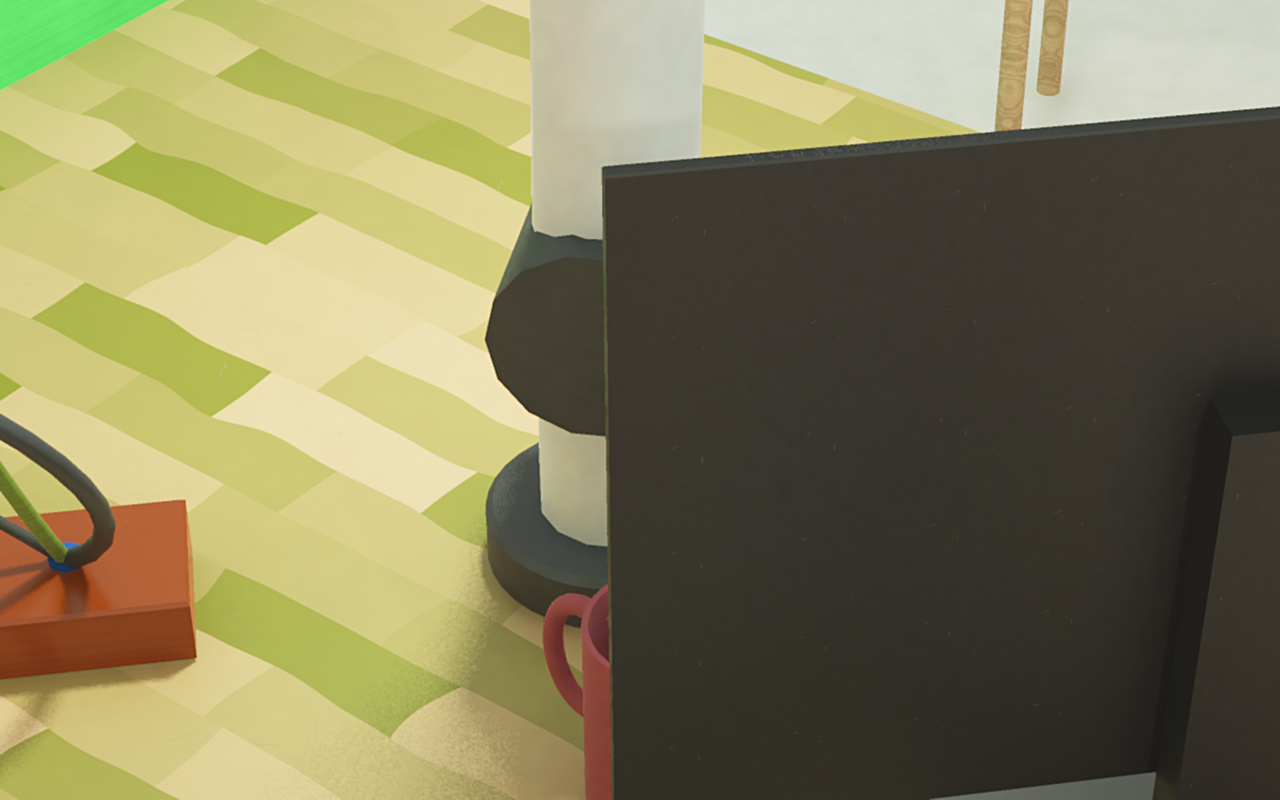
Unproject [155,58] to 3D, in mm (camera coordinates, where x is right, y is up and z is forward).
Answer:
(-330, 233, 1863)

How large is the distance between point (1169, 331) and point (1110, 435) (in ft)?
0.167

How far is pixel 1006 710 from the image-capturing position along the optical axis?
115.1cm

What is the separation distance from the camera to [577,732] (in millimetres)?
1324

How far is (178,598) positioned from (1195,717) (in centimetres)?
50.7

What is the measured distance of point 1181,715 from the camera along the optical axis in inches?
44.98

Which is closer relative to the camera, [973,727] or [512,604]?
[973,727]

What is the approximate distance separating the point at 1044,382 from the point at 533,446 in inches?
17.89

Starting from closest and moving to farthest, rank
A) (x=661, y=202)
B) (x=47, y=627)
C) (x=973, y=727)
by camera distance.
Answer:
(x=661, y=202), (x=973, y=727), (x=47, y=627)

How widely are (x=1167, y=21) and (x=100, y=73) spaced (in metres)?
1.851

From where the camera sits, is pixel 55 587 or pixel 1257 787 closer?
pixel 1257 787

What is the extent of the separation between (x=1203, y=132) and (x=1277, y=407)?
0.128 meters

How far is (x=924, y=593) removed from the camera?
3.623 ft

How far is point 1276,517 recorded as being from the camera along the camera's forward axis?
3.526ft

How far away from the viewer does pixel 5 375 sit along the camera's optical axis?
61.62 inches

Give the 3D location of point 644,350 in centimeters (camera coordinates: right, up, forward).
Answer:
(0.2, 1.8, 101.1)

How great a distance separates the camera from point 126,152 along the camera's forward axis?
1.763 metres

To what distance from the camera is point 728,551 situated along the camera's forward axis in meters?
1.074

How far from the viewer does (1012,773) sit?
3.850 ft

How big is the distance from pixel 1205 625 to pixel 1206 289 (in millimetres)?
149

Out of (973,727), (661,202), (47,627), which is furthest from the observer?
(47,627)

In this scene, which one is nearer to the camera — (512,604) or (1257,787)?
(1257,787)

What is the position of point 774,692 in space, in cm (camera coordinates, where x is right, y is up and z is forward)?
(5.5, -12.0, 112.3)
